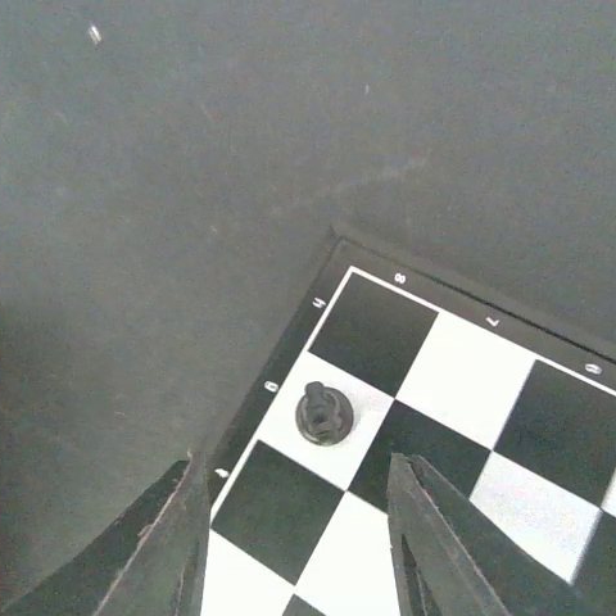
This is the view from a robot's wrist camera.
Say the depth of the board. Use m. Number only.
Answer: 0.144
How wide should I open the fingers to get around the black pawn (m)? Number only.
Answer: 0.018
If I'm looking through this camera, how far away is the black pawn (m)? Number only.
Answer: 0.151
